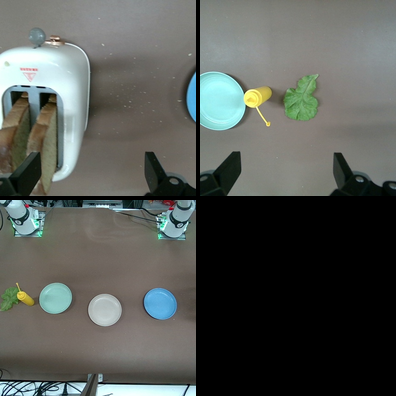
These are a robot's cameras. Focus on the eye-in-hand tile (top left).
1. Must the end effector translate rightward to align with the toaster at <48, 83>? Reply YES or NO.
NO
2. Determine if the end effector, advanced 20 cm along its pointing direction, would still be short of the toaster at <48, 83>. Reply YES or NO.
NO
